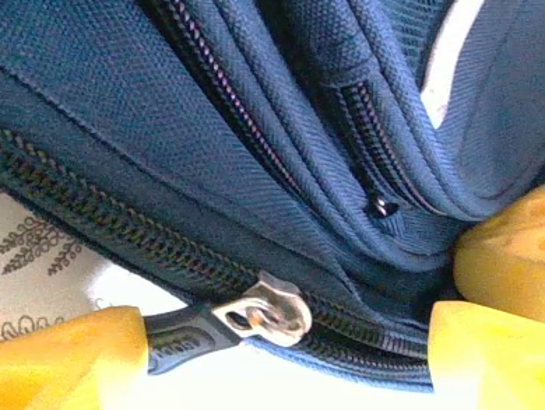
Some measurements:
how far do my fingers have to go to hit the silver zipper slider at (271, 312), each way
No need to be exact.
=> Left: 3 mm, up: 1 mm, forward: 2 mm.
